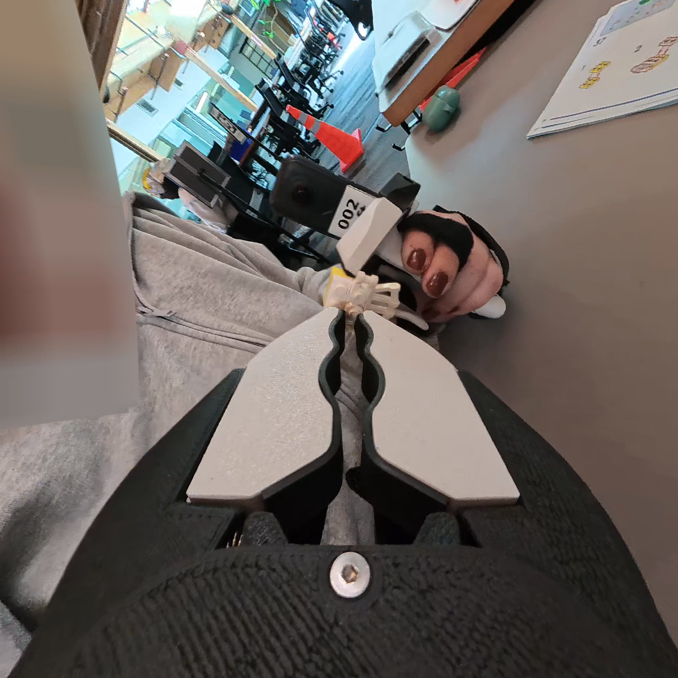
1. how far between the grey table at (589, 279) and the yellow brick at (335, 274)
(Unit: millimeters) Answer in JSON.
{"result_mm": 174}
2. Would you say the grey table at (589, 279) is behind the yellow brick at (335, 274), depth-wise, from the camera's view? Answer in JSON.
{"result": true}
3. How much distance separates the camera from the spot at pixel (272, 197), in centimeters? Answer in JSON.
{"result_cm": 26}
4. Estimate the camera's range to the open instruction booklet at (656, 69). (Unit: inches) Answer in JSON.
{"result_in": 9}
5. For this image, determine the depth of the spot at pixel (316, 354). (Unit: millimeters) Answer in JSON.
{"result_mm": 101}
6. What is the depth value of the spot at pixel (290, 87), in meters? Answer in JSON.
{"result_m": 4.83}
